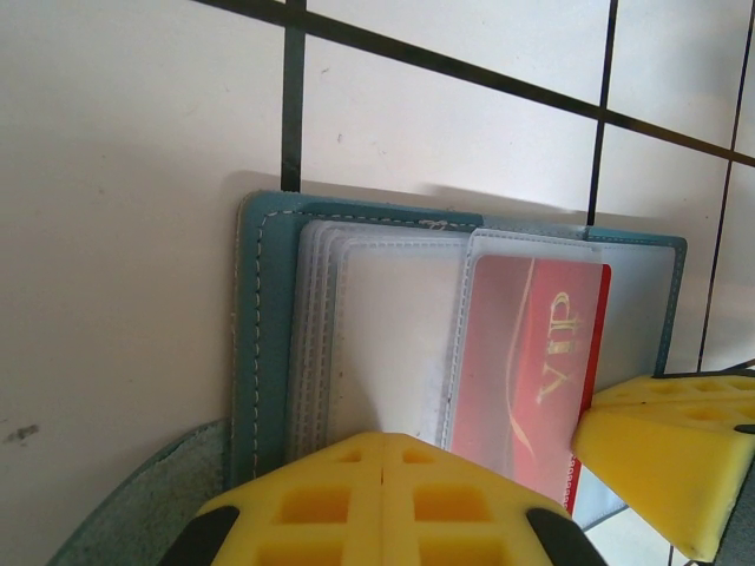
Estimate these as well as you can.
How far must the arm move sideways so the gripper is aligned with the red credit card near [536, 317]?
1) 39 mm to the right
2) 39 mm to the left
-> 1)
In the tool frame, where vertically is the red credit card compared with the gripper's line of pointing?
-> 13 mm up
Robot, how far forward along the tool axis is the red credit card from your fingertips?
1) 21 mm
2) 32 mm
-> 2)
